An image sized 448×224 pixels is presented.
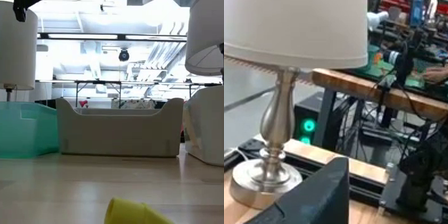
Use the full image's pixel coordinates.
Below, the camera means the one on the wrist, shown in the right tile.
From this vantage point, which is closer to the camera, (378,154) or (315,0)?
(315,0)

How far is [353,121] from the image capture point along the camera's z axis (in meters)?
2.69

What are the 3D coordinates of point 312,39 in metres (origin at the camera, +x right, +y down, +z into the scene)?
(-0.031, -0.100, 0.517)

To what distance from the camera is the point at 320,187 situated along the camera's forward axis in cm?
8.4

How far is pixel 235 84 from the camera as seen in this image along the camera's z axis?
4.21 m

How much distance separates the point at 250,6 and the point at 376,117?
2424mm

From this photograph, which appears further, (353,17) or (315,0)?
(353,17)

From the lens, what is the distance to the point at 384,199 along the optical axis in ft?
2.41

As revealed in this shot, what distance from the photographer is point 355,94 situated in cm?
177.8

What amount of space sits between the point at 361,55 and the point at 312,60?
9.7 centimetres

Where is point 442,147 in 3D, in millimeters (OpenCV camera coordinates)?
(196, 65, 656)

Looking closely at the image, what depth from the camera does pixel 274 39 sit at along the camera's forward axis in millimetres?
509

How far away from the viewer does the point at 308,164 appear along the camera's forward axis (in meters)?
0.81

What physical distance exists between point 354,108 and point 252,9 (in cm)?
232.5

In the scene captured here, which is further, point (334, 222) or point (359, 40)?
point (359, 40)

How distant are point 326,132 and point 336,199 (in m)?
2.09

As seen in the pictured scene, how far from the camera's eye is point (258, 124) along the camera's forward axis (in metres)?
3.32
